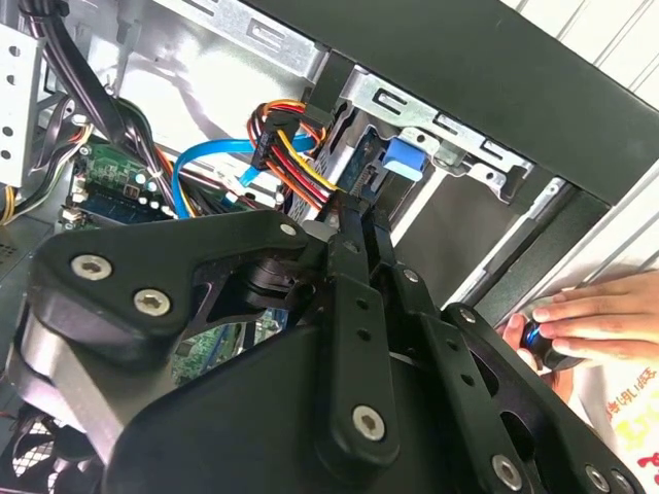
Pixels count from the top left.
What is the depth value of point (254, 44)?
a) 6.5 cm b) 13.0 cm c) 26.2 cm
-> b
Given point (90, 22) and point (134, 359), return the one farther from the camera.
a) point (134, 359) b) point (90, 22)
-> b
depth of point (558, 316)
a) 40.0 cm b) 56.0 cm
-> a
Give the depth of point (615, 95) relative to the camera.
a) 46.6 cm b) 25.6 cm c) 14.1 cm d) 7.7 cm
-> c
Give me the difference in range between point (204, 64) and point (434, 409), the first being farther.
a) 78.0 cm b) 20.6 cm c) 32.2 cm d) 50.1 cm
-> b
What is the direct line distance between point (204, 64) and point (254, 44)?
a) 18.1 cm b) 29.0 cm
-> a
